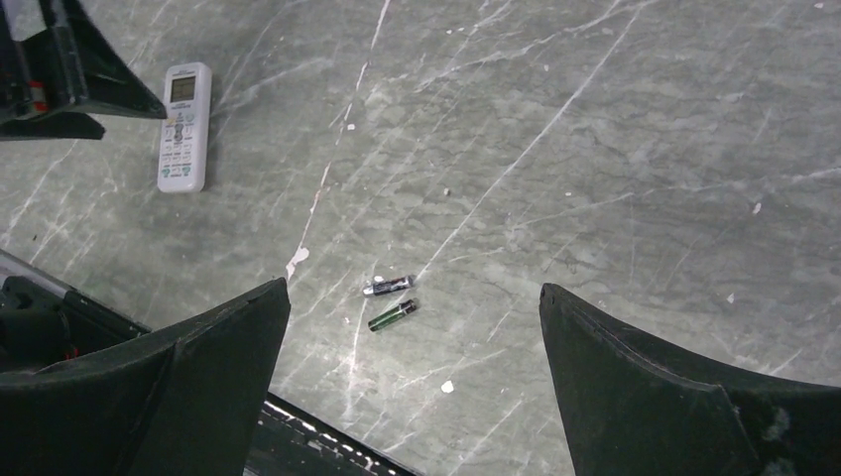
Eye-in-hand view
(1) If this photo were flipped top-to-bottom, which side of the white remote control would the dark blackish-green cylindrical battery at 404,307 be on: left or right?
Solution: right
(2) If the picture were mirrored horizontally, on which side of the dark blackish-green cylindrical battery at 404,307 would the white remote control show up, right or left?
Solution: right
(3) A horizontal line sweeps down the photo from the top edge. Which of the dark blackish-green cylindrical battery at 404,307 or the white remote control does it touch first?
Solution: the white remote control
